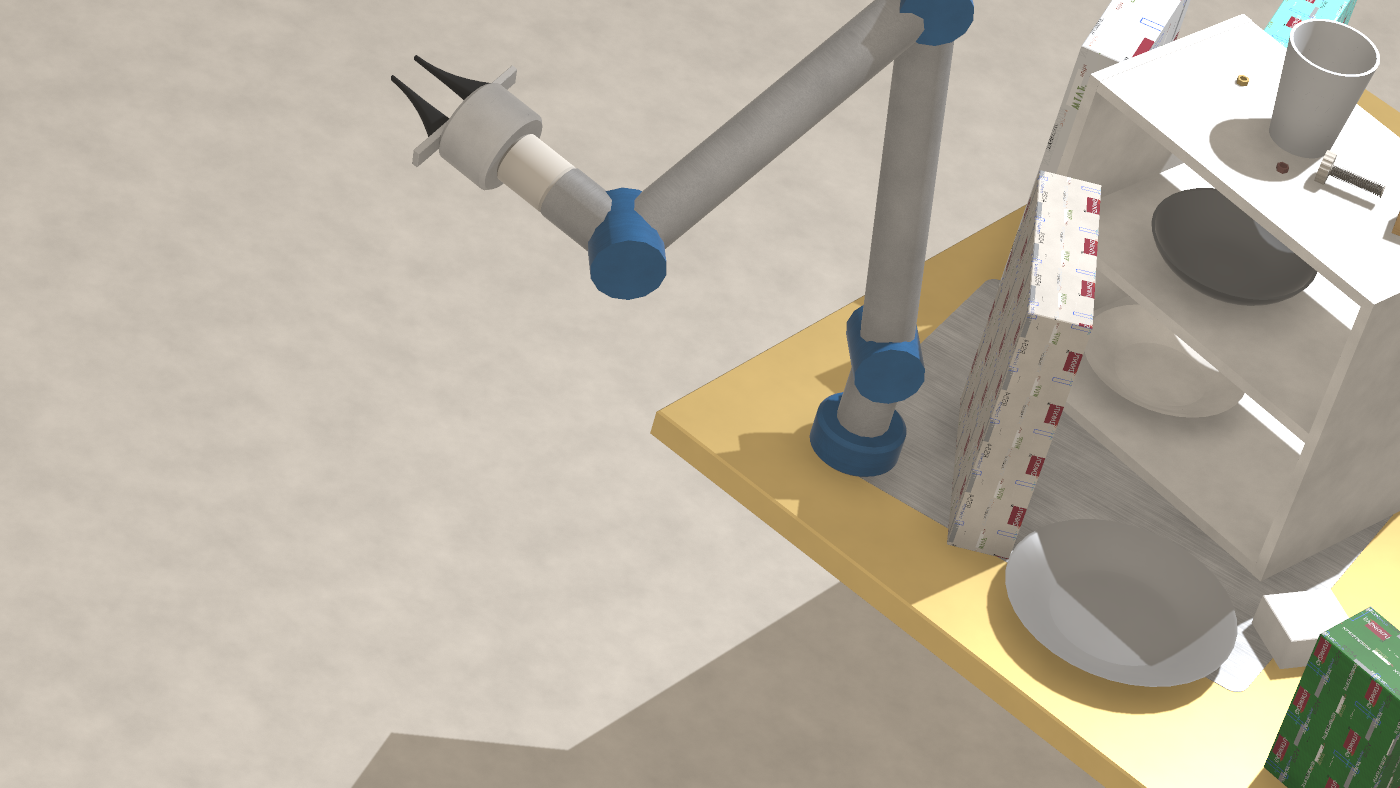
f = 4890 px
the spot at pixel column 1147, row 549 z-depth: 4.2 metres
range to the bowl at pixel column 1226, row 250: 4.3 metres
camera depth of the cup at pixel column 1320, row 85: 4.2 metres
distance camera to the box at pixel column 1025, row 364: 4.1 metres
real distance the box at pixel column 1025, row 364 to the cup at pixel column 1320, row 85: 0.4 metres
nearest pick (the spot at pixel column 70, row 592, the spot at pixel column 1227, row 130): the spot at pixel column 1227, row 130
